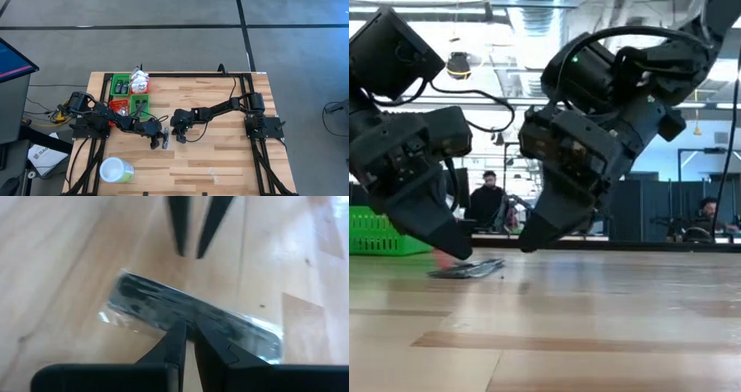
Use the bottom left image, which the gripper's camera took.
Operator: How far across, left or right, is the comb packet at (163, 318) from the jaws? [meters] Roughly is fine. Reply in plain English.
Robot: 0.02 metres left.
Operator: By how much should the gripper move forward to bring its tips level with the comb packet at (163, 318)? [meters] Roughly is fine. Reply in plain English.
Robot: The comb packet at (163, 318) is 0.01 metres ahead.
